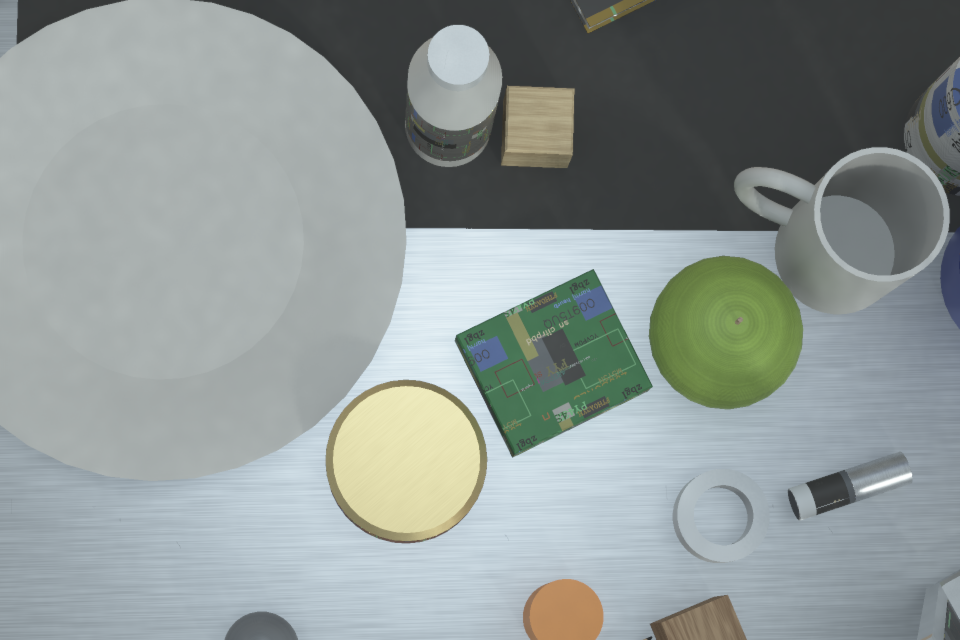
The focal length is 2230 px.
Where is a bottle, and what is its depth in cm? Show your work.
Pixel: (452, 96)
Opposite edges: (407, 93), (498, 98)
Apparent size = √((498 - 407)² + (98 - 93)²) = 91 px
Real size ≈ 4.6 cm
Depth = focal length × real size / apparent size = 2230 × 4.6 / 91 = 112.7 cm
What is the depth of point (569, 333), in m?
1.189
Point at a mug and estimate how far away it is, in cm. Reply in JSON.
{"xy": [860, 223], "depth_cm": 122.7}
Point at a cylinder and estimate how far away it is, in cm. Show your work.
Pixel: (563, 612)
Opposite edges: (524, 609), (602, 609)
Apparent size = 602 - 524 = 78 px
Real size ≈ 4.0 cm
Depth = focal length × real size / apparent size = 2230 × 4.0 / 78 = 114.4 cm
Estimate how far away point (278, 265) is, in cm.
120.8
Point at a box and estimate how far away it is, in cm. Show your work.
Pixel: (553, 363)
Opposite edges: (482, 397), (623, 328)
Apparent size = √((623 - 482)² + (397 - 328)²) = 157 px
Real size ≈ 8.4 cm
Depth = focal length × real size / apparent size = 2230 × 8.4 / 157 = 119.3 cm
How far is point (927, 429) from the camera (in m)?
1.217
